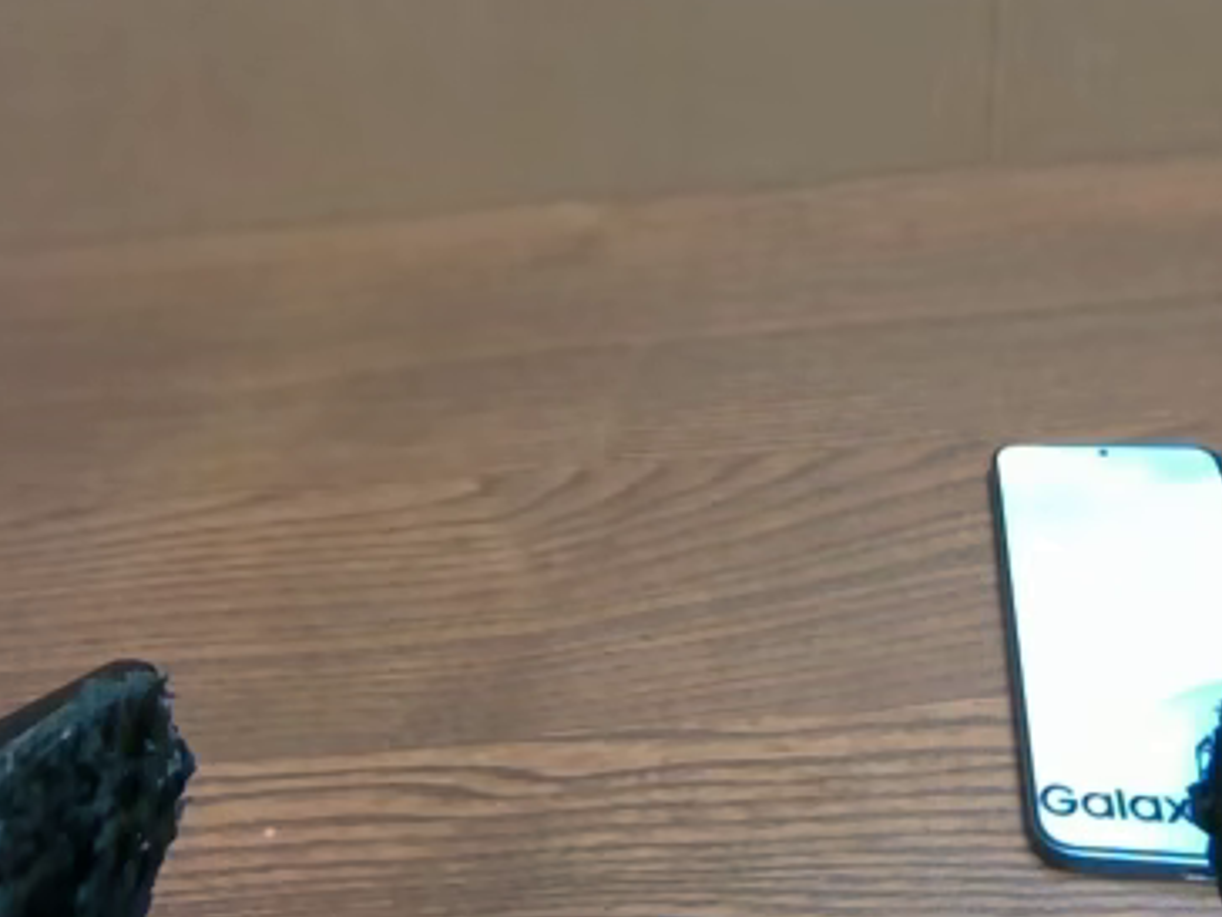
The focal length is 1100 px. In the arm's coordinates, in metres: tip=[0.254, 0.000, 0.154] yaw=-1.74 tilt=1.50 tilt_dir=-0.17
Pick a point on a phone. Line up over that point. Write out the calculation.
Phone: at (1139, 606)
Where the gripper would land: below the image
Error right in the image ≈ 0.112 m
Error up in the image ≈ 0.162 m
Image right, in the arm's axes = (cos(yaw), sin(yaw)) = (cos(-1.74), sin(-1.74)) = (-0.168, -0.986)
Image up, in the arm's axes = (-sin(yaw), cos(yaw)) = (0.986, -0.168)
Move = error right * image right + error up * image up = 0.112 * (-0.168, -0.986) + 0.162 * (0.986, -0.168) = (0.141, -0.138) m
Target = tip + move = (0.254, 0.000) + (0.141, -0.138) = (0.395, -0.138) m
Length of the move = sqrt(0.141^2 + (-0.138)^2) = 0.197 m
Lined up to begin with (within 0.02 m)? 0.197 >= 0.02, so no
